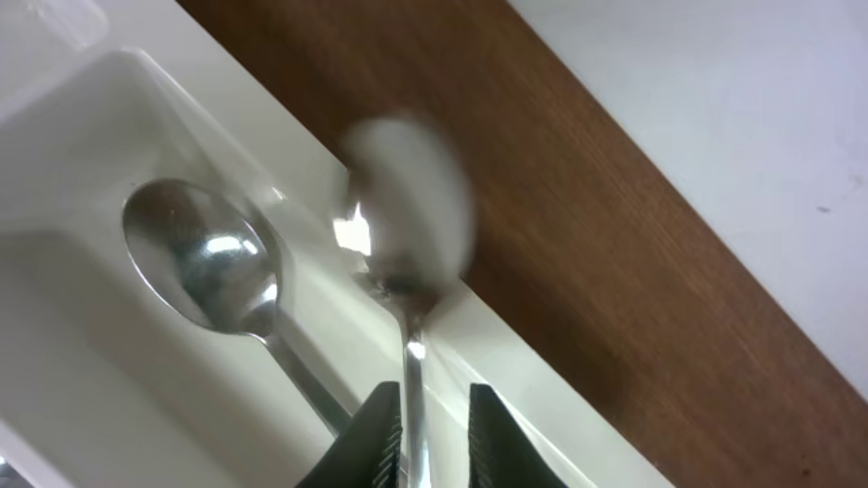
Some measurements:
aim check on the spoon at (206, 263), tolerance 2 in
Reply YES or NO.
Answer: NO
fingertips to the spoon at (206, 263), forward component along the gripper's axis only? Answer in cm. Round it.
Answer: about 7 cm
